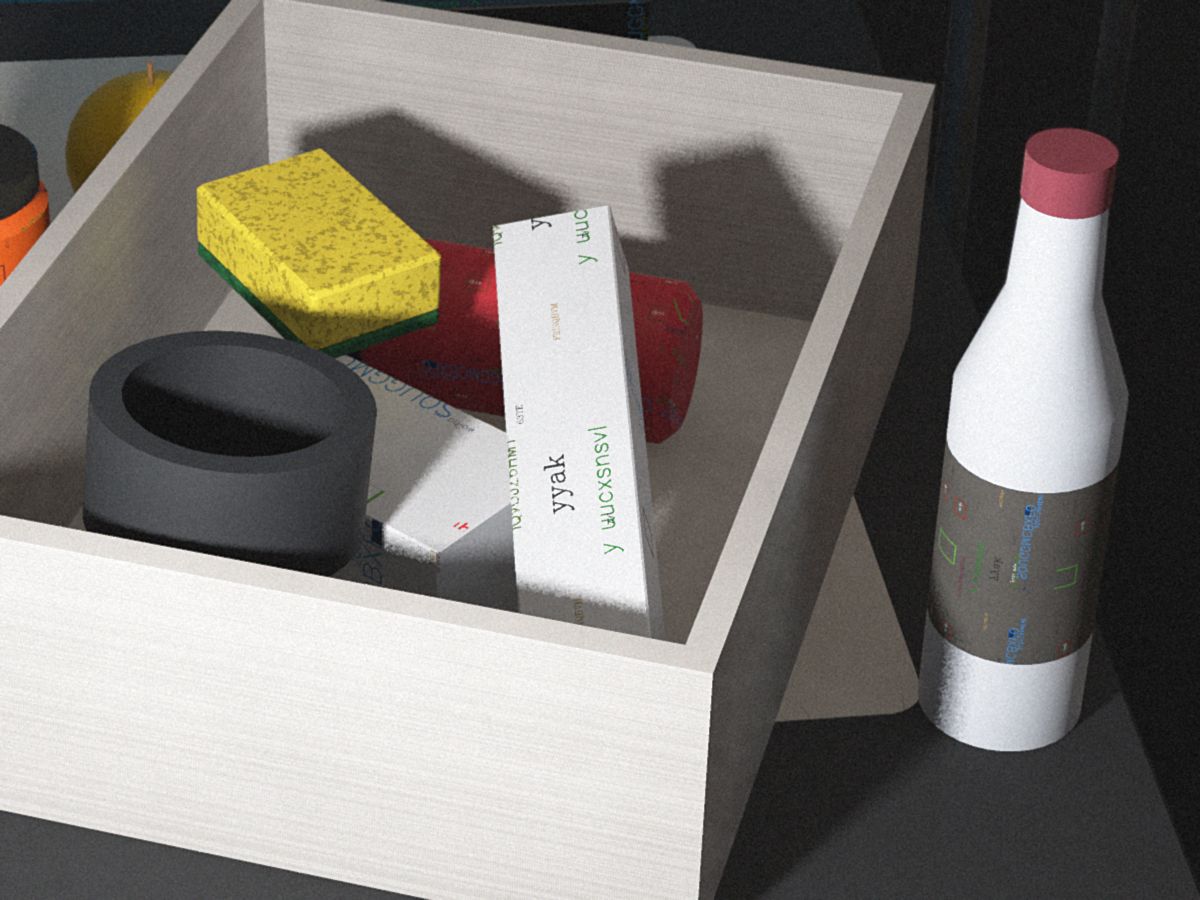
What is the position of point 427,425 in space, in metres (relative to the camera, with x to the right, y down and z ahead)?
(-0.063, -0.009, 1.148)

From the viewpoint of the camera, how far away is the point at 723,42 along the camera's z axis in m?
1.569

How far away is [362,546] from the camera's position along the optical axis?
3.643 ft

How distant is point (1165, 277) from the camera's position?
8.468ft

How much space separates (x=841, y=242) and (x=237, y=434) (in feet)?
1.068

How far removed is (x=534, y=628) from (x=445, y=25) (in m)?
0.411

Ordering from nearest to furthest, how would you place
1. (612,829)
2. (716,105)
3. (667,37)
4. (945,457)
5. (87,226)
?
(612,829), (945,457), (87,226), (716,105), (667,37)

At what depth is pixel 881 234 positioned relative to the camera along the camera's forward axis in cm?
119.5

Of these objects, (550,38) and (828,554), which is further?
(550,38)

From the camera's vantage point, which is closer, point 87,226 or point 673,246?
point 87,226

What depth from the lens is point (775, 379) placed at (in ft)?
4.312

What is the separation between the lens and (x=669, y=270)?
4.450 ft

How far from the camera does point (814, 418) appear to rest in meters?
1.098

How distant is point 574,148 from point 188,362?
0.293 metres

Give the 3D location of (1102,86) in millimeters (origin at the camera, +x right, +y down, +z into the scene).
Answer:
(429, -310, 2668)

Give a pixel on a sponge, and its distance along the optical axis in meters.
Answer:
(318, 254), 1.180 meters

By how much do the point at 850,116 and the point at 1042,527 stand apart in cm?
28.1

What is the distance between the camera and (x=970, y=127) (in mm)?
2307
